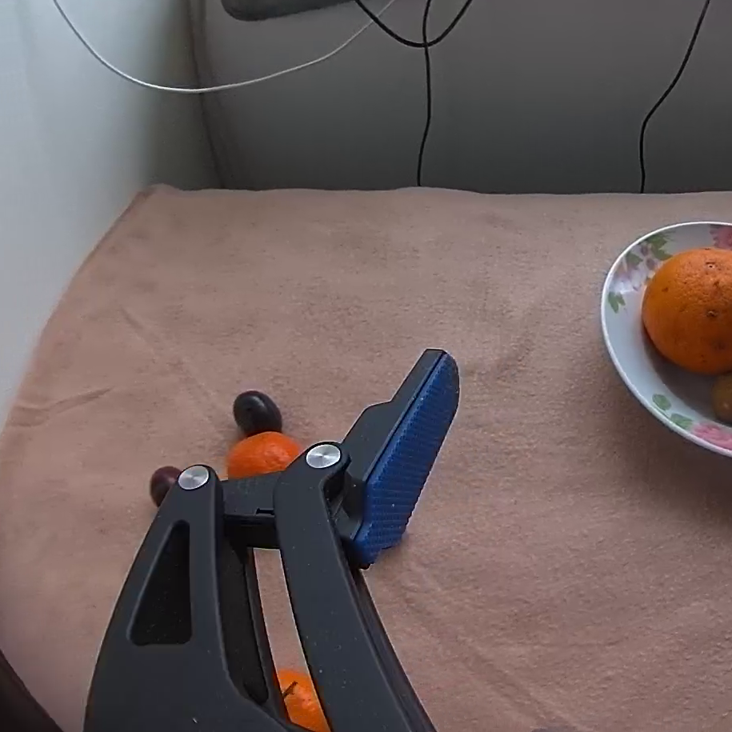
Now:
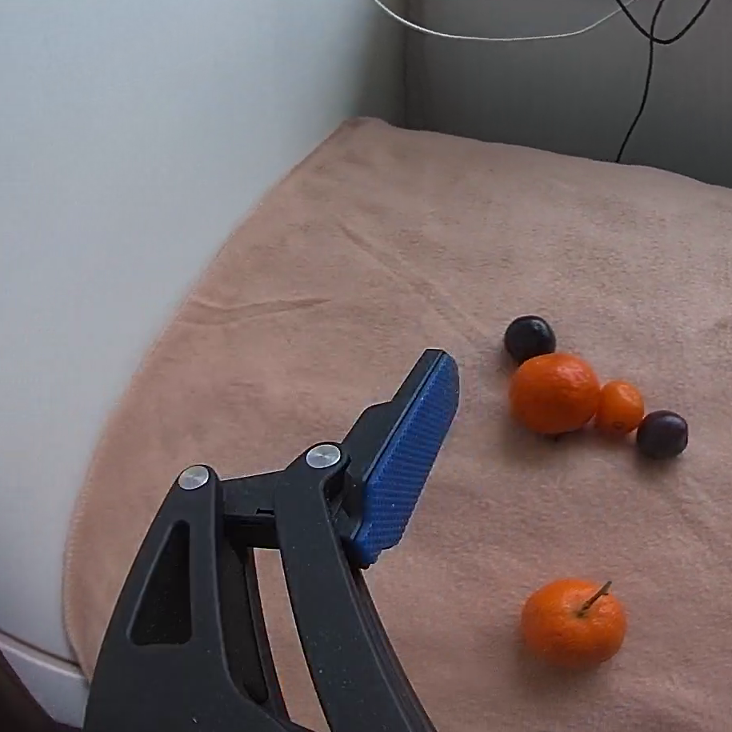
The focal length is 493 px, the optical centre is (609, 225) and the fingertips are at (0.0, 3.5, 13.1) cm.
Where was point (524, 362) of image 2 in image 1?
[237, 445]
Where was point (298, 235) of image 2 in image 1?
[89, 326]
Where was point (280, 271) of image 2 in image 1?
[76, 366]
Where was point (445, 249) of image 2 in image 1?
[199, 321]
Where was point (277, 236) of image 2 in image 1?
[74, 329]
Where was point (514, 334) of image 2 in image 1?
[238, 412]
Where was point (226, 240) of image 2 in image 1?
[38, 339]
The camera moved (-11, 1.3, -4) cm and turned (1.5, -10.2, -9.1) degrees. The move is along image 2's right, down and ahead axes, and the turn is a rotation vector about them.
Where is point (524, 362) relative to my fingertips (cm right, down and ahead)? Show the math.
Match in image 1: (237, 445)
Lens distortion: too large to triangulate
Estimated depth ≈ 21.9 cm
Right of the camera ≈ -3.9 cm
Down from the camera ≈ 6.3 cm
From the fingertips = (right, down, depth) − fingertips = (-3.9, 6.3, 21.9) − (0.0, 3.5, 13.1) = (-3.9, 2.8, 8.8) cm
If I closed now, would that point be between the fingertips? no
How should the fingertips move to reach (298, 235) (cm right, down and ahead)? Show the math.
Match in image 1: (89, 326)
Lens distortion: too large to triangulate
Estimated depth ≈ 27.3 cm
Right of the camera ≈ -20.1 cm
Down from the camera ≈ 0.6 cm
From the fingertips = (right, down, depth) − fingertips = (-20.1, 0.6, 27.3) − (0.0, 3.5, 13.1) = (-20.1, -2.9, 14.2) cm
If I closed now, would that point be between the fingertips? no
